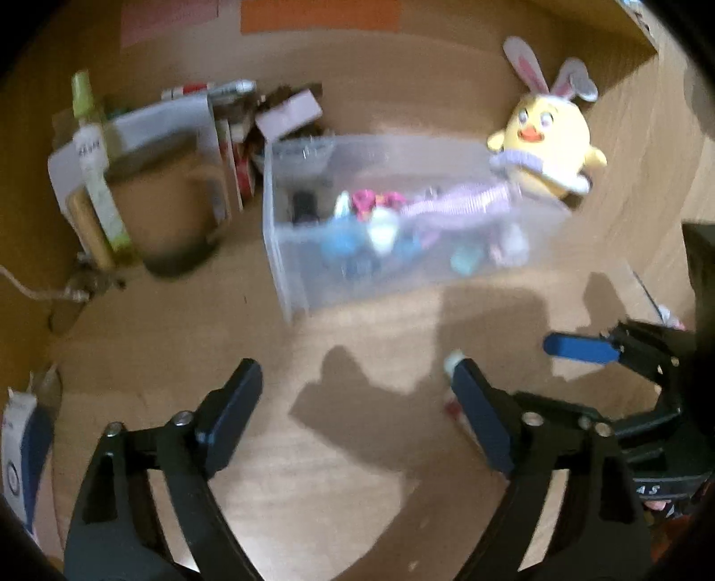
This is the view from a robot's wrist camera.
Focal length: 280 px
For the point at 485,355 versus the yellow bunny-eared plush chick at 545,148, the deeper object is the yellow bunny-eared plush chick at 545,148.
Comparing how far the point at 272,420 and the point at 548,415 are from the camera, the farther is the point at 272,420.
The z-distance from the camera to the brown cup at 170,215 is 0.174 m.
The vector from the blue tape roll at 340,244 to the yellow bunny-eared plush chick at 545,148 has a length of 0.352 m.
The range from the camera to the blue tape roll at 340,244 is 0.153 m.
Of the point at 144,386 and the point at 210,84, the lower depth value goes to the point at 144,386.
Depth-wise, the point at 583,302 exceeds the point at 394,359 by 0.039 m.
